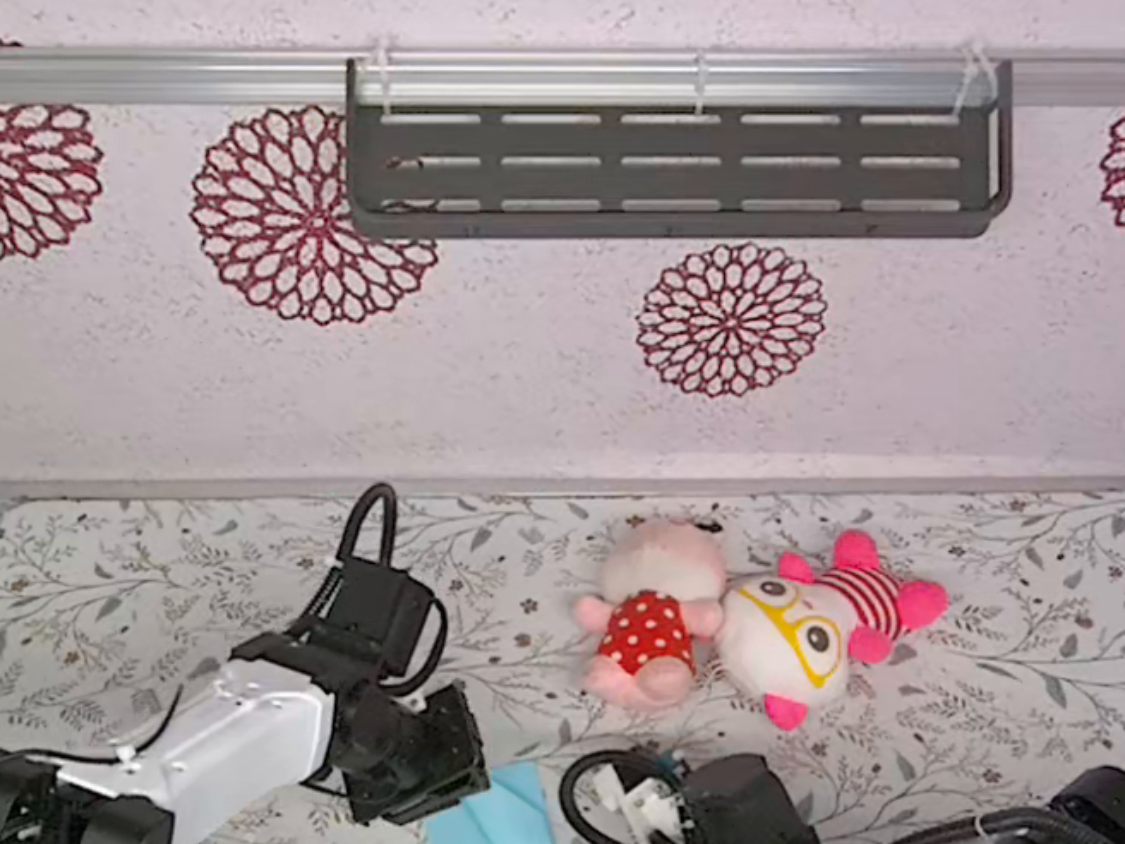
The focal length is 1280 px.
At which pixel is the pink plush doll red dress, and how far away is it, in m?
(662, 582), 1.082 m
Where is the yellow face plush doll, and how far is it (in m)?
(789, 633), 1.026 m
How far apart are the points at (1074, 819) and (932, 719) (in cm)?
48.7
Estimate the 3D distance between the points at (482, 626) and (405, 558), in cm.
11.1
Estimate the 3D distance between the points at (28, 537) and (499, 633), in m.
0.461
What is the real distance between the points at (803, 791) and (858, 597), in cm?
17.1
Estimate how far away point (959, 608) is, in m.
1.155
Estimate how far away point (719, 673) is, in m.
1.072
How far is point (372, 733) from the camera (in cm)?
75.9
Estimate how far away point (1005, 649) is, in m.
1.123
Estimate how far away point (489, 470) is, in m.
1.271
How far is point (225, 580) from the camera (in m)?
1.169
